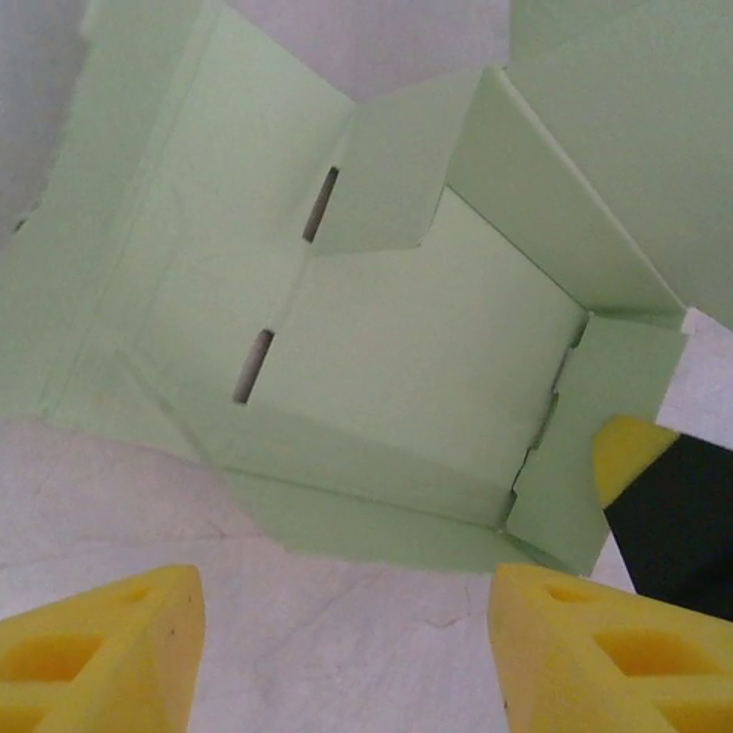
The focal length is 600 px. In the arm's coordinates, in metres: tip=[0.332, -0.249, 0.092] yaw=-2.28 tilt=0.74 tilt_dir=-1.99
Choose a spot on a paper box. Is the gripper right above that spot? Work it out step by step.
Paper box: pixel (396, 344)
Going straight down, the gripper lands at: (149, 459)
Gap right in the image ≈ 0.080 m
Gap up in the image ≈ 0.017 m
Image right, in the arm's axes = (cos(yaw), sin(yaw)) = (cos(-2.28), sin(-2.28)) = (-0.651, -0.759)
Image up, in the arm's axes = (-sin(yaw), cos(yaw)) = (0.759, -0.651)
Move = gap right × image right + gap up × image up = 0.080 × (-0.651, -0.759) + 0.017 × (0.759, -0.651) = (-0.039, -0.072) m
New position = tip + move = (0.332, -0.249) + (-0.039, -0.072) = (0.293, -0.321) m
Distance to move = √((-0.039)² + (-0.072)²) = 0.082 m
Lined up (within 0.02 m)? 0.082 ≥ 0.02, so no
